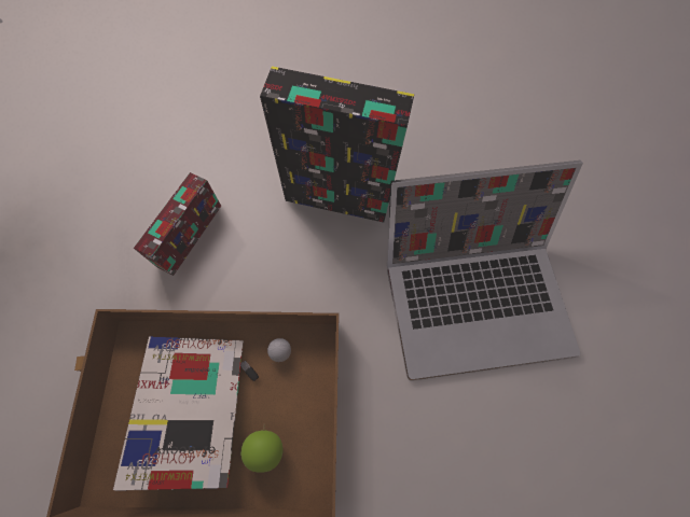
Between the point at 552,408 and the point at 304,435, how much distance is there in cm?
42.5

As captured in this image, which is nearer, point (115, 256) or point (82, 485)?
point (82, 485)

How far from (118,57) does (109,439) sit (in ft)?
2.755

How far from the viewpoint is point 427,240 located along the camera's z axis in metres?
0.733

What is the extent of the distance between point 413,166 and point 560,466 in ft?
2.001

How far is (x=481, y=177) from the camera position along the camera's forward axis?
65.0cm

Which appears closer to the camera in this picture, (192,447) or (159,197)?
(192,447)

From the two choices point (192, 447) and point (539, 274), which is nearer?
point (192, 447)

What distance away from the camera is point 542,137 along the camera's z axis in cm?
90.0

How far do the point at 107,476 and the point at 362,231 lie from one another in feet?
1.965

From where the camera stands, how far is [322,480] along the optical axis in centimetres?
64.9

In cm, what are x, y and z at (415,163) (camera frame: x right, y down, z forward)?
(15.1, -20.4, 87.0)

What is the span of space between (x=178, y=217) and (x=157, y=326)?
0.203m

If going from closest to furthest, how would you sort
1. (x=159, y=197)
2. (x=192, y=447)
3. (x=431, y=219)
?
(x=192, y=447) < (x=431, y=219) < (x=159, y=197)

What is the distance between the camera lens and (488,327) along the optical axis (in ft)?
2.405

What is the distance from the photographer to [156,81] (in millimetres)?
937

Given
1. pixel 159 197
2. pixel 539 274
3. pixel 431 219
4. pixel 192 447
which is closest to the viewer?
pixel 192 447

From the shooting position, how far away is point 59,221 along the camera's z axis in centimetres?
80.7

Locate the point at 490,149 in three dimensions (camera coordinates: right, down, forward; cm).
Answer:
(31.6, -23.8, 88.6)

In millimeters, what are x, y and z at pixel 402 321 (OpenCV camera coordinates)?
(104, 114, 735)

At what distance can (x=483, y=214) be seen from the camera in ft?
2.319

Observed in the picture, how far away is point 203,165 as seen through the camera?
0.859 metres

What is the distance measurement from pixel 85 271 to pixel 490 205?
75.1 cm
